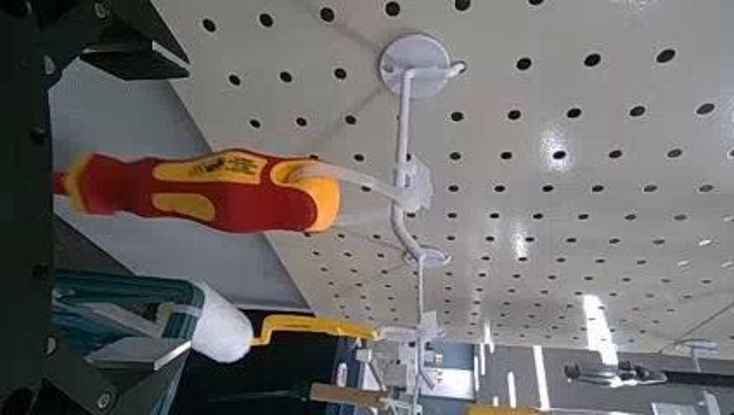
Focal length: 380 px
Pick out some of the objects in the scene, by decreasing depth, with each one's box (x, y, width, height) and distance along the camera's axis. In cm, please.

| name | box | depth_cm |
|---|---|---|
| yellow handled white tool | [253, 315, 126, 31] | 30.3 |
| white metal hook rack | [379, 35, 88, 378] | 17.5 |

